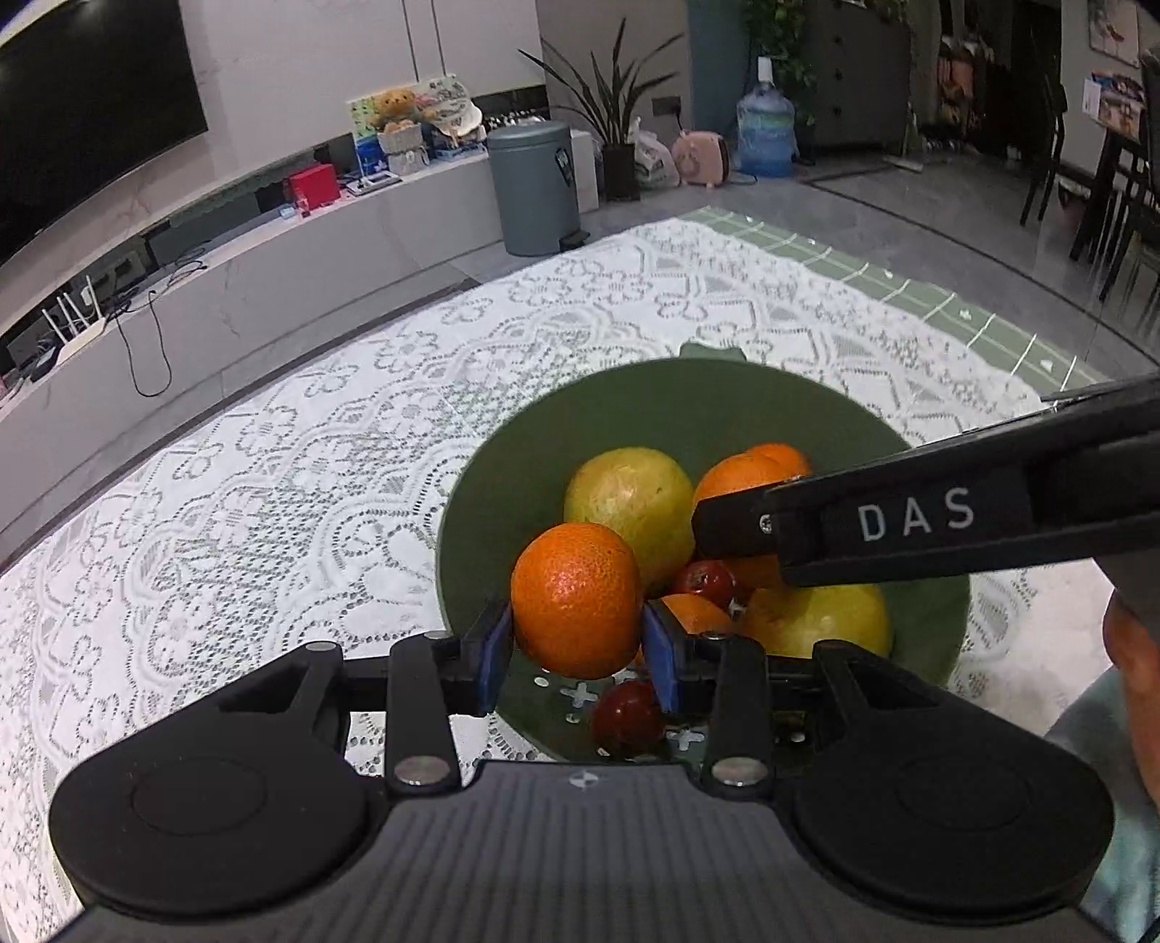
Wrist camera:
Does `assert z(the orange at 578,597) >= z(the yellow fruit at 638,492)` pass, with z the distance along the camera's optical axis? No
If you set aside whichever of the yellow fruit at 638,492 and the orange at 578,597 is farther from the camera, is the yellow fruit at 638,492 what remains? No
